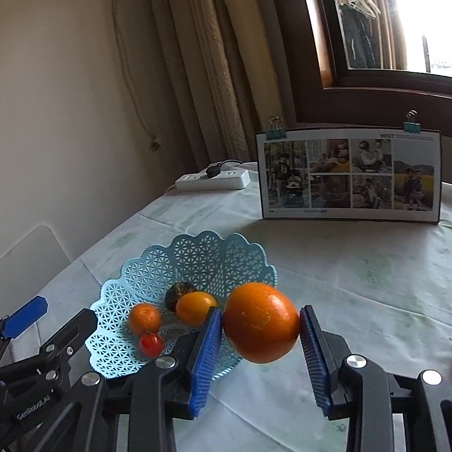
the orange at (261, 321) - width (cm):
4
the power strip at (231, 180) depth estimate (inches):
22
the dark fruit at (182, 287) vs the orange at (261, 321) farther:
dark fruit
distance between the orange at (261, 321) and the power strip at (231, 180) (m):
0.48
